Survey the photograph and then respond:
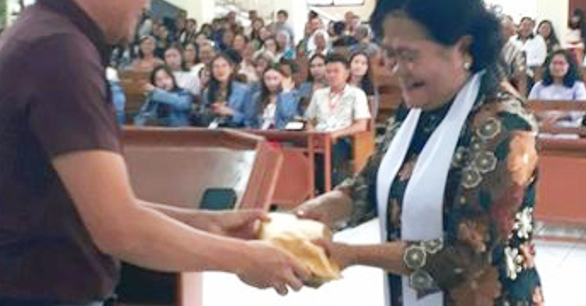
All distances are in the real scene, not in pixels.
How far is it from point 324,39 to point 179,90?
3840 millimetres

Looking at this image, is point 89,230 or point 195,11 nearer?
point 89,230

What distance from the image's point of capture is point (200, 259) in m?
1.58

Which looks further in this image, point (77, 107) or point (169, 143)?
point (169, 143)

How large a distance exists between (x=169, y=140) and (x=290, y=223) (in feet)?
2.72

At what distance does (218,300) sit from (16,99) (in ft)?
10.6

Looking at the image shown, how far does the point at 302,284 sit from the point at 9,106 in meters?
0.62

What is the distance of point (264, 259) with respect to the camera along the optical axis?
1691 millimetres

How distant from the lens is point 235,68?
7.67 meters

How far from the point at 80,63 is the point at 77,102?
2.6 inches

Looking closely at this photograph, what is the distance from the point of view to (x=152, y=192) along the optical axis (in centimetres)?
253

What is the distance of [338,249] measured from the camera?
179 cm

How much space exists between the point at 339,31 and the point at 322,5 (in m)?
6.40

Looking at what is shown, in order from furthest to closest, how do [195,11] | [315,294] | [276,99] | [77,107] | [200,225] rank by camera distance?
[195,11]
[276,99]
[315,294]
[200,225]
[77,107]

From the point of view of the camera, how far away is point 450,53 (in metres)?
1.70

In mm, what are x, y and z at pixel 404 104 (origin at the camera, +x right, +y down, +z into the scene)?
(235, -102, 1901)

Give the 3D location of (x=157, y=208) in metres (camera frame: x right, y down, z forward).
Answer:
(-0.28, 0.12, 1.91)

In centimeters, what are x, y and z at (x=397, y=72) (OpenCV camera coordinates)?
(20, -16, 176)

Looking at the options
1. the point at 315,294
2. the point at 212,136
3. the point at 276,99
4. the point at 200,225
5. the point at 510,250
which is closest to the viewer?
the point at 510,250

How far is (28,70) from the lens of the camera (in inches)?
57.6

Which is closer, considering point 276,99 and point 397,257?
point 397,257

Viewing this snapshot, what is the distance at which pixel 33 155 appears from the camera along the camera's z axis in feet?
4.91

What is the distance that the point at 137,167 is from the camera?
261cm
